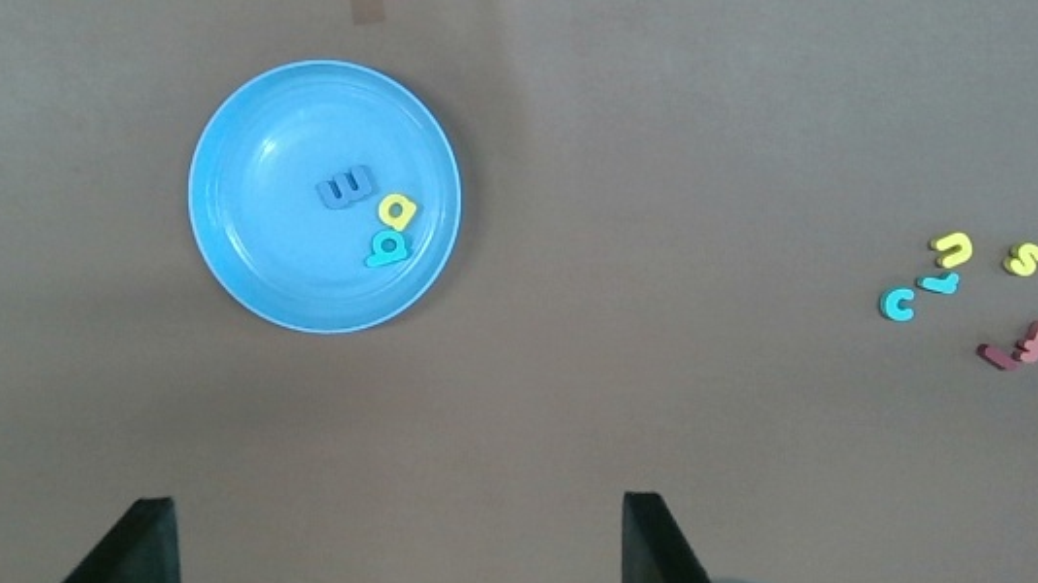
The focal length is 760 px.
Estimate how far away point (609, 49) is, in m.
0.553
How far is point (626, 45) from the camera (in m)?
0.552
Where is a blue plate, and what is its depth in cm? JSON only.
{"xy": [304, 156], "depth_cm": 56.1}
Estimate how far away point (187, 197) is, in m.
0.572
